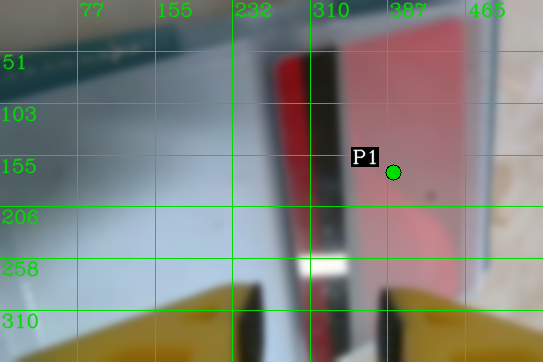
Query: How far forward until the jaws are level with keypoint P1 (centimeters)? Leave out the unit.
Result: 5.5
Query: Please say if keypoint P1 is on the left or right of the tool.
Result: right
